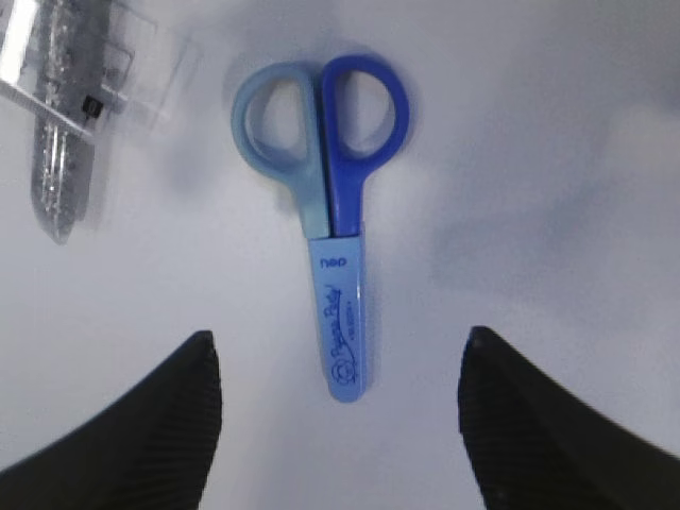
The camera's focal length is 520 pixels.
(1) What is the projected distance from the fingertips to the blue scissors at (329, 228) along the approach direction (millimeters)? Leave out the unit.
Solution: 57
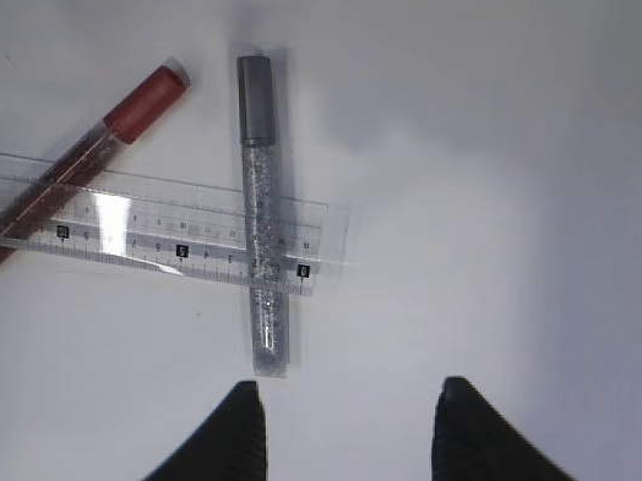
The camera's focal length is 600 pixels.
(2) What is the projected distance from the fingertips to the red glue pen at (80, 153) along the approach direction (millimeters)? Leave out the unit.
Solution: 142
